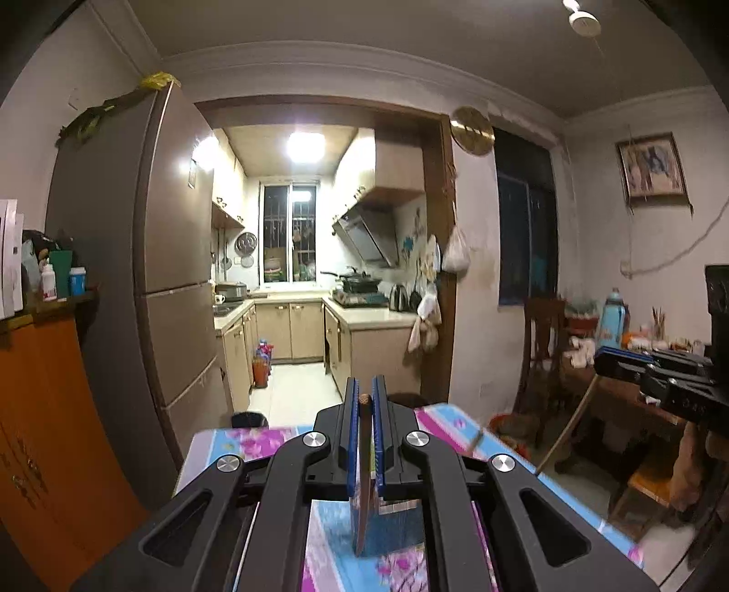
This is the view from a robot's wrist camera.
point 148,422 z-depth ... 0.662 meters
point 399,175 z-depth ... 1.697 meters
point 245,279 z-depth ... 3.296 meters
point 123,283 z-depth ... 0.597 meters
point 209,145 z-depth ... 0.937 meters
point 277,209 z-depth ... 3.394 meters
